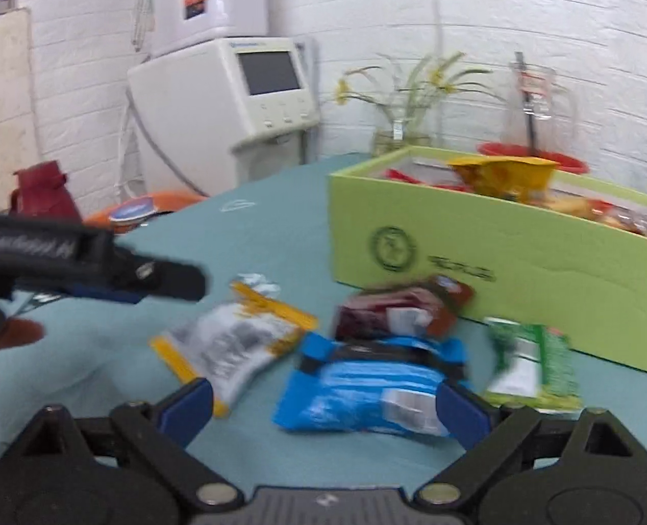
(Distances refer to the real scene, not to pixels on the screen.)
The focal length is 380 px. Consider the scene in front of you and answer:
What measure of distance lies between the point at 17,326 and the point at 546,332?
0.30 meters

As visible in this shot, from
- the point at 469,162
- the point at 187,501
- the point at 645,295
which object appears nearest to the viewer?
the point at 187,501

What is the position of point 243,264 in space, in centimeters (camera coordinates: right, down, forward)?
(-7.5, 0.2, 35.3)

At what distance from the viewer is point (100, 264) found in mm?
126

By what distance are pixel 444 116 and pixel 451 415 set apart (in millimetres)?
691

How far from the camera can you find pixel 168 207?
2.540 ft

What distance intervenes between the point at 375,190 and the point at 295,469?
0.599 feet

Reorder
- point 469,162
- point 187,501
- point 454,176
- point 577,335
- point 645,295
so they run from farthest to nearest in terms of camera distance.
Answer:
point 454,176
point 469,162
point 577,335
point 645,295
point 187,501

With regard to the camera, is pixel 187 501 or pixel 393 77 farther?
pixel 393 77

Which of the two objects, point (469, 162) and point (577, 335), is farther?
point (469, 162)

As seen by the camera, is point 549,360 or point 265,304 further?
point 265,304

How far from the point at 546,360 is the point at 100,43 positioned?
1.17 m

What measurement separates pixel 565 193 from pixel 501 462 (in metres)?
0.33

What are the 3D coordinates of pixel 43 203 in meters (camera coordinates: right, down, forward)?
(-0.436, -0.102, 0.471)

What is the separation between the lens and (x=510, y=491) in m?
0.05

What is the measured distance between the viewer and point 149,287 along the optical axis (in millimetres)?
155

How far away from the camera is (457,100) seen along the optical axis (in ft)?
2.14

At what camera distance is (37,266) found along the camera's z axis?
11.1cm

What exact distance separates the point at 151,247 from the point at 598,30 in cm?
76.8

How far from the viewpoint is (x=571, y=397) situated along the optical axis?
160 mm

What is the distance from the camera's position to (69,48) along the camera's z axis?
723 millimetres

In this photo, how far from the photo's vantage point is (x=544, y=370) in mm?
176

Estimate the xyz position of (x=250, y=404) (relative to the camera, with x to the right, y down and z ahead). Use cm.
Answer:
(-4.1, 7.9, 19.8)
